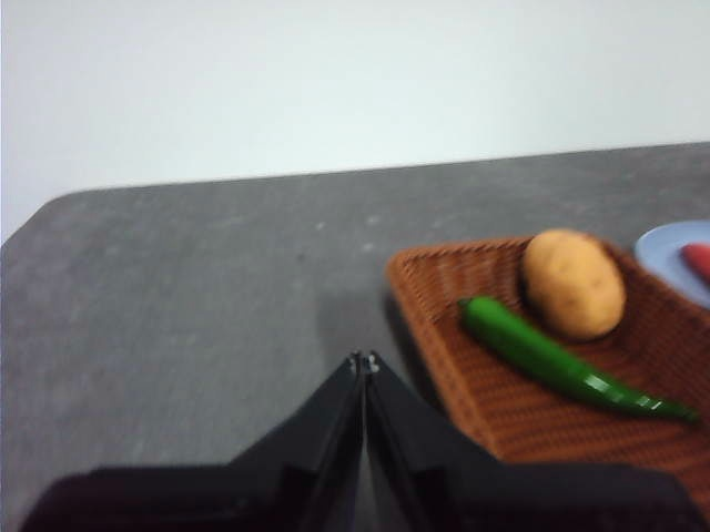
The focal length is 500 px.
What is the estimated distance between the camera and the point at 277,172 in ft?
2.557

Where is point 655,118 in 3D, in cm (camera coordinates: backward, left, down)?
(-84.0, -48.4, -24.7)

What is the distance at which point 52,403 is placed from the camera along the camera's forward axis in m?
0.366

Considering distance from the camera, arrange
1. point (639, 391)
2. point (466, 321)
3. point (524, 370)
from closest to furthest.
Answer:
point (639, 391) → point (524, 370) → point (466, 321)

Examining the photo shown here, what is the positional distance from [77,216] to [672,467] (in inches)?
27.30

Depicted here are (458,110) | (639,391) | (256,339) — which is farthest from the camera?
(458,110)

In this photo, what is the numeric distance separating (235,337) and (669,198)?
578 millimetres

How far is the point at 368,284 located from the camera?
498mm

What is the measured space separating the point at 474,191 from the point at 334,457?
65.3 centimetres

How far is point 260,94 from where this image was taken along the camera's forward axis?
71.9 centimetres

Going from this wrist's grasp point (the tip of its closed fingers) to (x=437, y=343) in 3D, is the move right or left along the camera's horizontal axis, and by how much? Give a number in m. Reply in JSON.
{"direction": "right", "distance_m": 0.045}

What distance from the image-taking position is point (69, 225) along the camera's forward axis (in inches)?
25.23

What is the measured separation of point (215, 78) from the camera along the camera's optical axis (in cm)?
69.9

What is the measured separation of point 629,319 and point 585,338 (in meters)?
0.038

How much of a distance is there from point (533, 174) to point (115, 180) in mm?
618

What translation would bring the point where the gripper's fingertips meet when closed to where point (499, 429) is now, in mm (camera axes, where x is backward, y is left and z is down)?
(-196, -85, 73)

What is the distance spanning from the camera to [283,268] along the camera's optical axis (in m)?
0.529

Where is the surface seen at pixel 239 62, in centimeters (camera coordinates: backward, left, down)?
(-69.4, 17.1, -28.1)

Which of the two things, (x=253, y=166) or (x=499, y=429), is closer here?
(x=499, y=429)

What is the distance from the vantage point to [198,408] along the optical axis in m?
0.359

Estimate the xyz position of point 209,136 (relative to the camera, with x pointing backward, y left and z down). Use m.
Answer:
(-0.736, 0.225, -0.190)

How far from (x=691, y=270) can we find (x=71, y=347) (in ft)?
1.880

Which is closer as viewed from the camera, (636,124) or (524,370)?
(524,370)

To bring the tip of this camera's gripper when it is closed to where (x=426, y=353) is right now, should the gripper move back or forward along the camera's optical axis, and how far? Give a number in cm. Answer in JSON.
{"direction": "forward", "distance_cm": 18.4}

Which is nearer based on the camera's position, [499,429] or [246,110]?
[499,429]

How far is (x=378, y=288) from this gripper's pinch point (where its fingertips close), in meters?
0.366

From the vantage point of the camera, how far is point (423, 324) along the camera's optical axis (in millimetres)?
330
